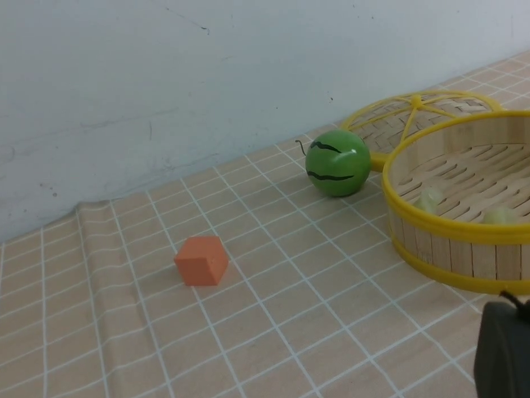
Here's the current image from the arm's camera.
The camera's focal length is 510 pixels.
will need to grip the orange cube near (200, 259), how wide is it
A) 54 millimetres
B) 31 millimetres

A)

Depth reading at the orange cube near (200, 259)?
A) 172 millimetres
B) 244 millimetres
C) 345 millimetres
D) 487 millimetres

D)

